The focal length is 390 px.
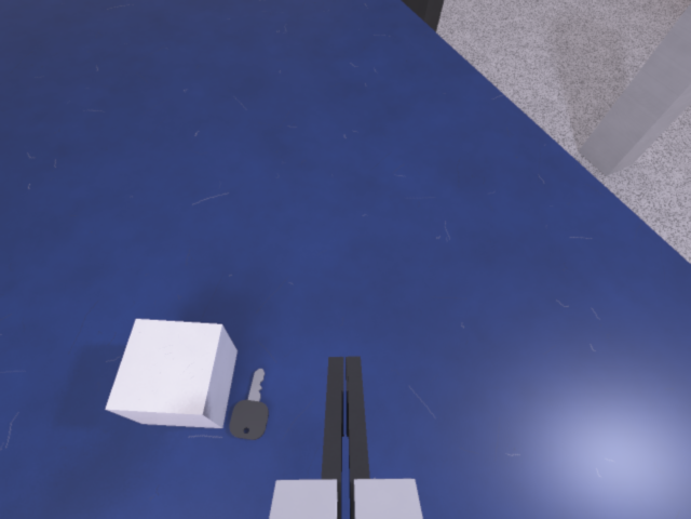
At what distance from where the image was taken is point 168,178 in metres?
0.368

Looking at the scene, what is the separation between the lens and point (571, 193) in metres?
0.389

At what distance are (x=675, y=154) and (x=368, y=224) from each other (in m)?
1.792

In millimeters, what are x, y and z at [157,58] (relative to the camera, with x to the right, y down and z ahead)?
(-220, -234, 458)

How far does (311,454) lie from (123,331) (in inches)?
6.47

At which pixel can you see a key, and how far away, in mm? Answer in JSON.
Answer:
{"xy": [251, 412], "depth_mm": 265}

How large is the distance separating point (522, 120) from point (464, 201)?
0.146 metres

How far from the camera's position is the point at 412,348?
0.298 m

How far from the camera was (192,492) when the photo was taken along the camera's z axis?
0.796 ft

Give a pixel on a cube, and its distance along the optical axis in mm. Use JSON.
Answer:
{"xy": [175, 374], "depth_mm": 227}

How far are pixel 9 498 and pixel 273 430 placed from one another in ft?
0.521

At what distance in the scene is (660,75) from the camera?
1.184 m

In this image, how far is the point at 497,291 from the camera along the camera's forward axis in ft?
1.074

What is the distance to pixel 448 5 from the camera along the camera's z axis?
2025mm

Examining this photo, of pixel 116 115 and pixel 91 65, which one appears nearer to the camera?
pixel 116 115

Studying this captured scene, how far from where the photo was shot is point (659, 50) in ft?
3.814

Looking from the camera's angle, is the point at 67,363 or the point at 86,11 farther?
the point at 86,11

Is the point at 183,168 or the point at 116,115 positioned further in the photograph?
the point at 116,115

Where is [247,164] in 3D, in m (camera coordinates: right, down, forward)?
(-0.095, -0.092, 0.383)
